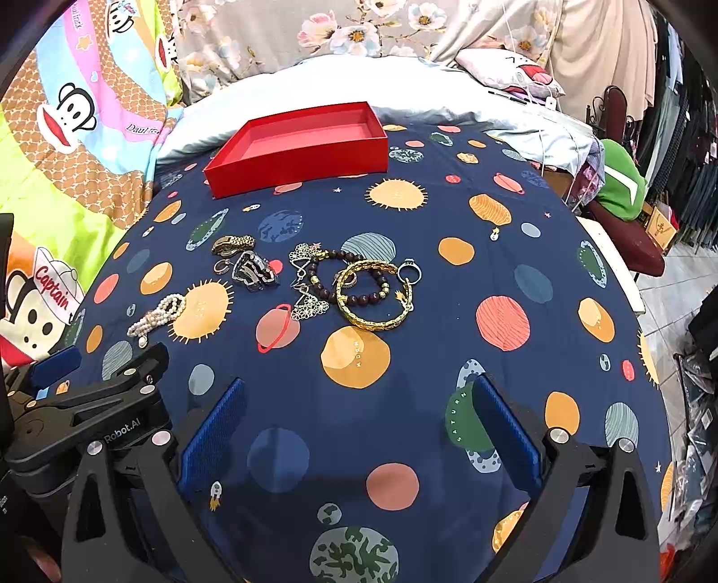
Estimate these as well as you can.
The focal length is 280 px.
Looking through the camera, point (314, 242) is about 25.9 centimeters away.
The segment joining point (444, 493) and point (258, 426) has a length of 12.3 centimeters.
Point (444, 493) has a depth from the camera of 12.8 centimeters.
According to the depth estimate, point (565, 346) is 17.5 centimeters from the camera.
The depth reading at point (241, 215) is 29.7 centimeters.
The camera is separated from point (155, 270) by 25.6 centimeters.
